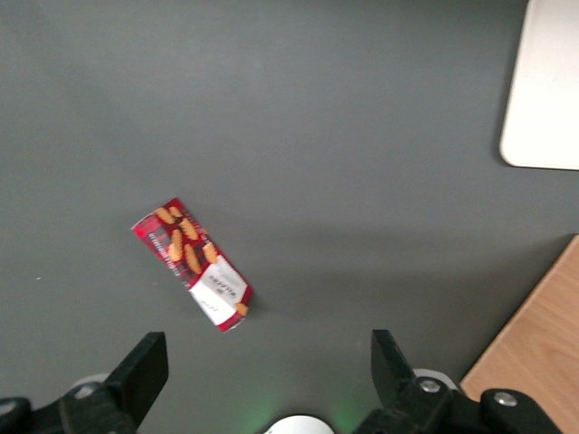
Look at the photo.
> Identify whichever of the point at (182, 261) and the point at (356, 256) lies farther from the camera.
the point at (356, 256)
> Need depth of the point at (212, 305) from the camera. Answer in mm.
527 mm
> what is distance of the point at (480, 386) to the camera
Answer in mm.
621 mm
> How far away does the point at (540, 261) sit from the point where this was shot? Answer in mm.
618 mm
> camera to the point at (189, 389) distance pls
Answer in mm.
693 mm
> In this picture, how far from the camera is the point at (472, 39)? Answer in mm.
528 mm
> What distance separates the point at (540, 261) from the point at (182, 261)? Answer in mm.
611 mm
